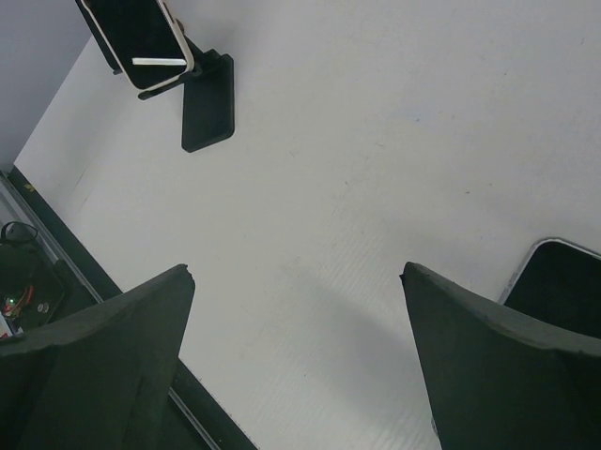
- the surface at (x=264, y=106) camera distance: 39.4 cm
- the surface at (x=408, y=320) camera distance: 26.7 cm
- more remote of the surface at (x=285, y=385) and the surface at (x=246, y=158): the surface at (x=246, y=158)
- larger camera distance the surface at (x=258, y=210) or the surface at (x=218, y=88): the surface at (x=218, y=88)
